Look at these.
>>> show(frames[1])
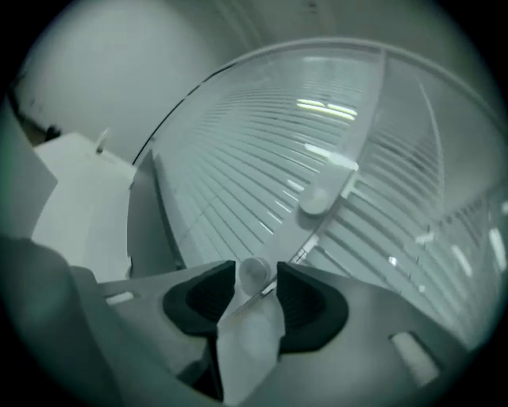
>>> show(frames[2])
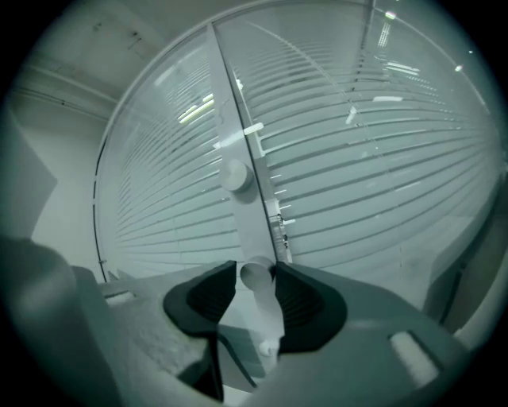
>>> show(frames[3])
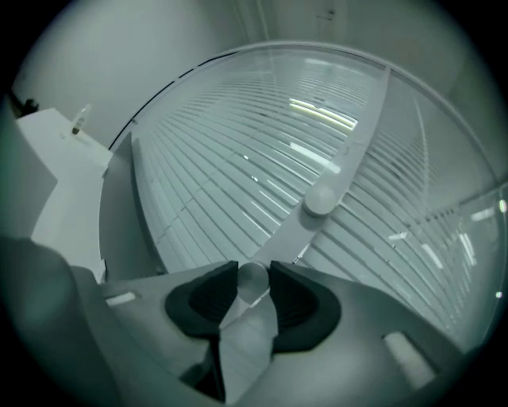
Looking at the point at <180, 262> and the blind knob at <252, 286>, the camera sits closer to the blind knob at <252, 286>.
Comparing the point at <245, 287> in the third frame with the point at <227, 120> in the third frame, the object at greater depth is the point at <227, 120> in the third frame.
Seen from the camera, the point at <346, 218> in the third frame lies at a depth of 131 mm.
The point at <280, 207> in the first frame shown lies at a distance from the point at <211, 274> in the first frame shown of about 127 mm.
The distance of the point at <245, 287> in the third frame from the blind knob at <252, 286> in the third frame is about 7 mm.
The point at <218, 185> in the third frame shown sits 194 mm from the camera.
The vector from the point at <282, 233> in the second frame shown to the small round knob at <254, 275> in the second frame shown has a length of 60 mm.
